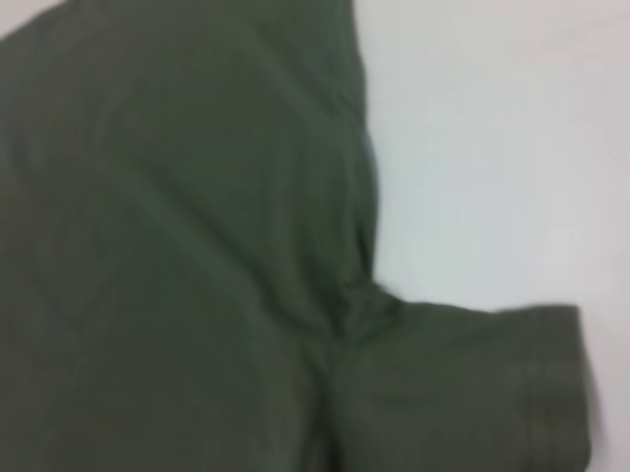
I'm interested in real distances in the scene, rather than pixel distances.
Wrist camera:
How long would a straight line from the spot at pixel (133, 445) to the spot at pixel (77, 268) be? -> Estimated: 6 in.
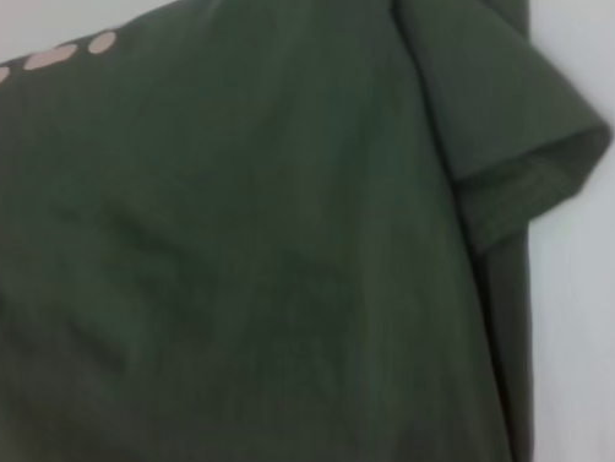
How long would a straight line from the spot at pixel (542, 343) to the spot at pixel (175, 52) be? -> Estimated: 8 in.
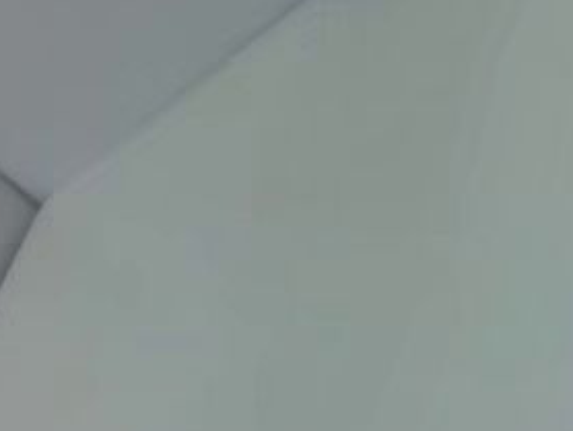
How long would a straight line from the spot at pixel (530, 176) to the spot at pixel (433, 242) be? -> Estimated: 2 in.
